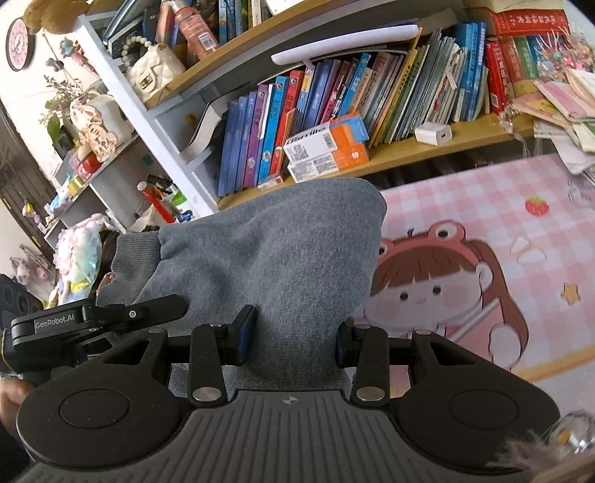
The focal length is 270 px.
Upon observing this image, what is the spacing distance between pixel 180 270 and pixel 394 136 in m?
0.433

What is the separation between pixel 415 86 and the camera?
37.2 centimetres

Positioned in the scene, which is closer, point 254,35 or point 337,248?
point 337,248

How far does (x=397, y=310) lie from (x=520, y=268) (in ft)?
0.473

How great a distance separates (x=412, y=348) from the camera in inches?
3.17

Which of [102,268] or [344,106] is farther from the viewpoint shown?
[102,268]

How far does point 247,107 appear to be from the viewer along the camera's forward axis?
1.592 feet

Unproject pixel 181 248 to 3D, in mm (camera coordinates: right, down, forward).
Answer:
(-76, 0, 190)

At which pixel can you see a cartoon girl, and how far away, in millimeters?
[438, 282], 261 millimeters

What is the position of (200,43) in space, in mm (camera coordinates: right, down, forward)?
(-144, -337, 352)

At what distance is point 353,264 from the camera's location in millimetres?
126

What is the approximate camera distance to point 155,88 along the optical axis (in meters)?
0.413

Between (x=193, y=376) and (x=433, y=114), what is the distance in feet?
1.662

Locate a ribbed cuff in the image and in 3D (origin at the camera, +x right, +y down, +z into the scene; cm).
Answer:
(138, 252), at (-11.6, 0.4, 19.5)

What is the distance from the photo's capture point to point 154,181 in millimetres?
771

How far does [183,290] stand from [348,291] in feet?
0.356

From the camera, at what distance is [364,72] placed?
38.4 cm

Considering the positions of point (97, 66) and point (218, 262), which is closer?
point (218, 262)

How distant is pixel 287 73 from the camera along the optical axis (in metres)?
0.422
